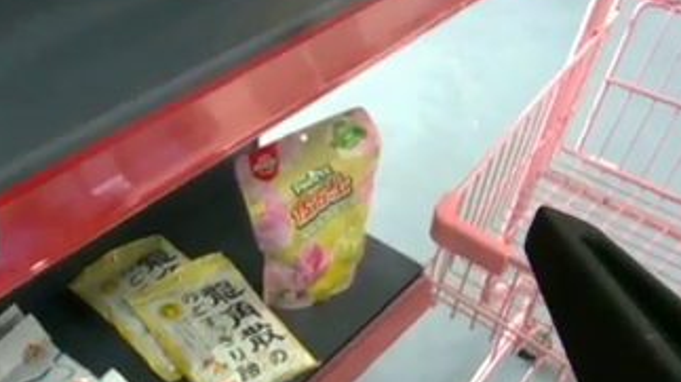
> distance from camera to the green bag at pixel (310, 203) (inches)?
~28 in
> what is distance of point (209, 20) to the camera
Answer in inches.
~16 in
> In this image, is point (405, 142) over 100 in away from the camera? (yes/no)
No
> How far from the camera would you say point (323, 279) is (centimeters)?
~76 cm
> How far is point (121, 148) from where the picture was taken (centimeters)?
~33 cm
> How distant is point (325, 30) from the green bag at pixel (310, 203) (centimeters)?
~31 cm
